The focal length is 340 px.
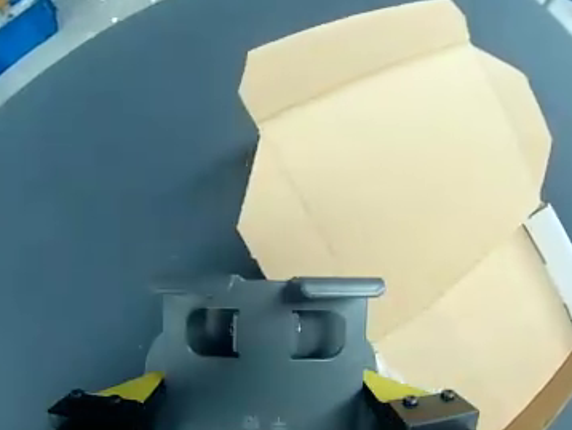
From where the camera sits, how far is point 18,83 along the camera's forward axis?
1280 mm

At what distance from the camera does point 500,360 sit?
0.726 ft

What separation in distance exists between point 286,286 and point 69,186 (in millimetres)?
268

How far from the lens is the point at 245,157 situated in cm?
27.5

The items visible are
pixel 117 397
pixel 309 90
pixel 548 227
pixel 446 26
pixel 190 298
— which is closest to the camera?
pixel 117 397

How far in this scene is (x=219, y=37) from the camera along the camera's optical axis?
1.071ft

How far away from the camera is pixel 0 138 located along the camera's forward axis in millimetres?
292

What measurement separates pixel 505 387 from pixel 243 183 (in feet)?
0.928

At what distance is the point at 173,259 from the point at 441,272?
191mm

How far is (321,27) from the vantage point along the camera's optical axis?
0.578 feet

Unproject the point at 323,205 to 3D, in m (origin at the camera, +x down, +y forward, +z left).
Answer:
(-0.005, 0.176, -0.020)

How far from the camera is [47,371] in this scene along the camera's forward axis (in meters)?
0.210

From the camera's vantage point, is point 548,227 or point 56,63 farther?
point 56,63

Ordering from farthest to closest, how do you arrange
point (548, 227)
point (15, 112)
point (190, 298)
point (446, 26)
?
point (15, 112) > point (548, 227) > point (446, 26) > point (190, 298)

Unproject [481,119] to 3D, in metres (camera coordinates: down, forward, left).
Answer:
(-0.072, 0.205, -0.140)

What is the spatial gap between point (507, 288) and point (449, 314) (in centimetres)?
6.6

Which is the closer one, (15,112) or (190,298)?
(190,298)

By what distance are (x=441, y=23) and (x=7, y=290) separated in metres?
0.434

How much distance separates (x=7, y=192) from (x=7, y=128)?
9.9 centimetres

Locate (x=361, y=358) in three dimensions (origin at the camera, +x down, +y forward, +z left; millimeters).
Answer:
(44, 96, -24)

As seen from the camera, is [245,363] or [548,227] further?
[548,227]

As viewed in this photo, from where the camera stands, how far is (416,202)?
0.188 meters

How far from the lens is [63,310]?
0.229 m
